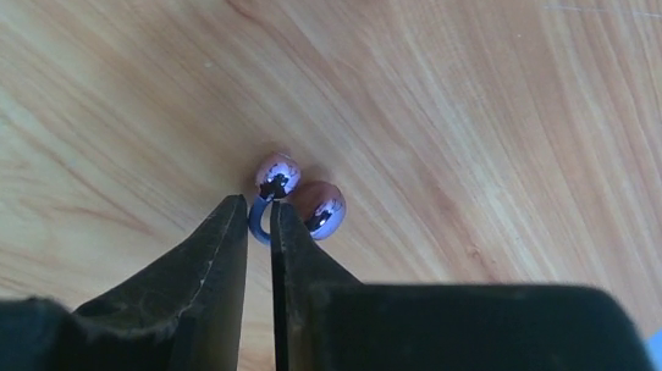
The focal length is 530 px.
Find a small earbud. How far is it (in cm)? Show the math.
Location: (316, 200)
Endpoints: (308, 184), (335, 230)
Size in pixels = sqrt((335 - 308)**2 + (230 - 184)**2) = 53 px
Real size ~ 1.7 cm
Distance = focal length * real size / size in pixels = 530 * 1.7 / 53 = 17.0 cm
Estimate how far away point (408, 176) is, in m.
0.175
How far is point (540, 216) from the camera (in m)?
0.215
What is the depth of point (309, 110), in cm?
14.7
